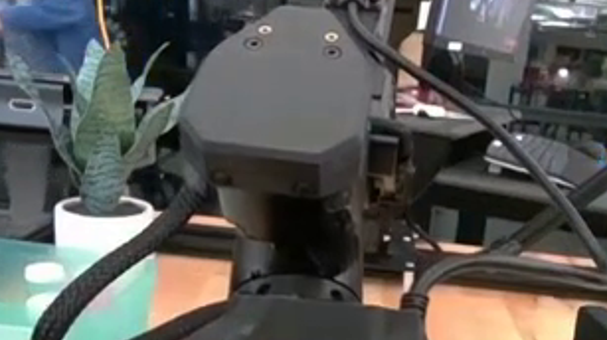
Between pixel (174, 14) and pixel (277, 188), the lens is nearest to pixel (277, 188).
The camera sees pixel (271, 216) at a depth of 0.233 m.
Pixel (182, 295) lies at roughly 0.689 m from the camera.
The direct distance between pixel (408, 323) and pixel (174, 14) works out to 3.068 m.
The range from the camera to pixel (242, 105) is 0.222 m.
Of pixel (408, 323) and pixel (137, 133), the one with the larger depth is pixel (137, 133).
